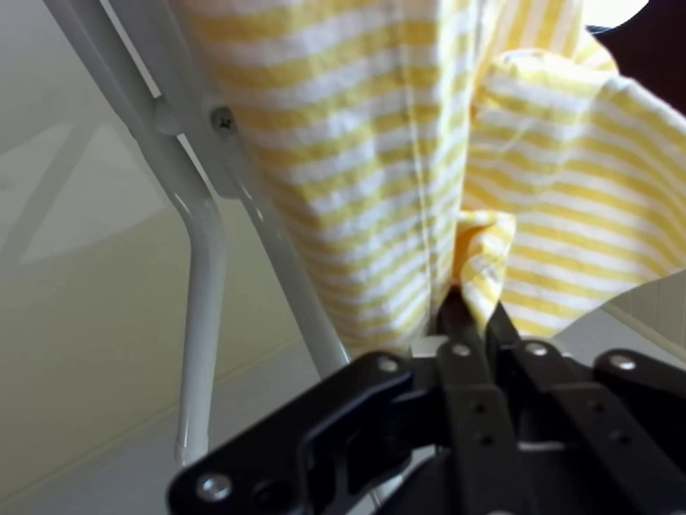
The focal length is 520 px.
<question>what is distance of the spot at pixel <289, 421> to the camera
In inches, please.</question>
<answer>around 3.9 in</answer>
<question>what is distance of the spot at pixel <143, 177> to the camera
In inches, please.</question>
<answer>around 56.3 in</answer>
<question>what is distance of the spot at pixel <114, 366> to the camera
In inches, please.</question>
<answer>around 63.7 in</answer>
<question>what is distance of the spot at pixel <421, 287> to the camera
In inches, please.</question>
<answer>around 5.9 in</answer>
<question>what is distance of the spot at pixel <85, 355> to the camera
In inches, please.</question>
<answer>around 61.7 in</answer>
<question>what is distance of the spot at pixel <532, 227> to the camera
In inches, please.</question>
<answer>around 6.5 in</answer>
